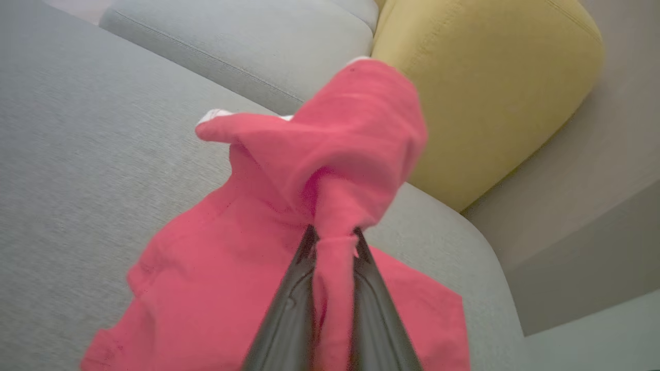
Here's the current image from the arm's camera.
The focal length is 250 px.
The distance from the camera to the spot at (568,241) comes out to 37.1 cm.
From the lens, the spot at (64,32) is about 31.2 cm away.
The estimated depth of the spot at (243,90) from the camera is 51.6 cm.
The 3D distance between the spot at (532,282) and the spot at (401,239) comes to 29.5 cm.
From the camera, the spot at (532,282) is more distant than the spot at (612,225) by 9.8 cm.
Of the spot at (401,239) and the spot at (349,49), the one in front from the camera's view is the spot at (401,239).
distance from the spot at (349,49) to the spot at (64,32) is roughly 75.6 cm
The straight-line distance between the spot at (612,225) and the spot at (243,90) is 65.2 cm.
